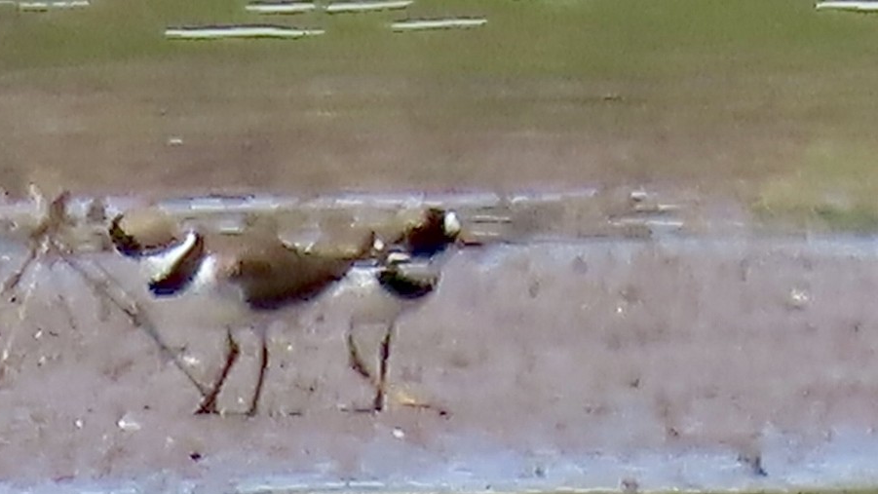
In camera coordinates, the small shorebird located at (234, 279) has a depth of one hundred fifty-nine centimetres.
